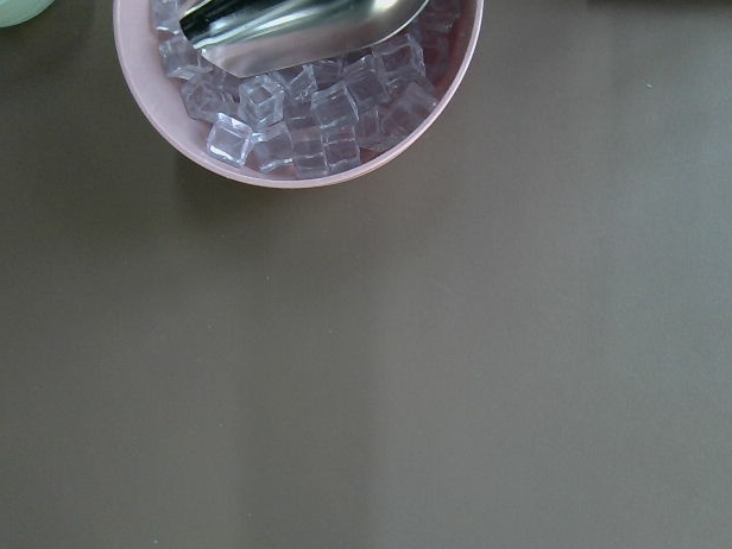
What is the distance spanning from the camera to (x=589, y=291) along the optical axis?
0.373 meters

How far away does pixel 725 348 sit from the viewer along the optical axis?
365 mm

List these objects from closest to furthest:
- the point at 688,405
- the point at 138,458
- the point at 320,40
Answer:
the point at 320,40
the point at 688,405
the point at 138,458

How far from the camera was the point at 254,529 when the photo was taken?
0.388m

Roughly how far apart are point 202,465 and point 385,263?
7.65 inches

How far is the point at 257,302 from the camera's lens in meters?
0.393

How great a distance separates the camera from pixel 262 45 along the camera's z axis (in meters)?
0.325

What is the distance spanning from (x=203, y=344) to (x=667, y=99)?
365mm

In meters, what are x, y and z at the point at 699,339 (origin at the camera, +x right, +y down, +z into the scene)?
(0.223, 0.043, 0.366)

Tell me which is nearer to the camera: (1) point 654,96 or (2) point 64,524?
(1) point 654,96

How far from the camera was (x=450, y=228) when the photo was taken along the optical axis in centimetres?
38.3

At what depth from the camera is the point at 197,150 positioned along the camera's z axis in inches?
12.88

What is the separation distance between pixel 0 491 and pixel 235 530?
179 mm

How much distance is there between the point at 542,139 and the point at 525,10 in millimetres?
93

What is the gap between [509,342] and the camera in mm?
377

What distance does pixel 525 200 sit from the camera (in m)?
0.379

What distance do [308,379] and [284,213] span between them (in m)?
0.120

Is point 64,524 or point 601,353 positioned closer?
point 601,353

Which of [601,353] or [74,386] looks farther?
[74,386]

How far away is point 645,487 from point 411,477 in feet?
0.513

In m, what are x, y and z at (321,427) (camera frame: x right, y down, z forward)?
(-0.031, 0.107, 0.386)

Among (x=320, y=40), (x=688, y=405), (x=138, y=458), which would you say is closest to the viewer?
(x=320, y=40)

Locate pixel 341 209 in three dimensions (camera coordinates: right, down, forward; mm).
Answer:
(-17, -46, 390)
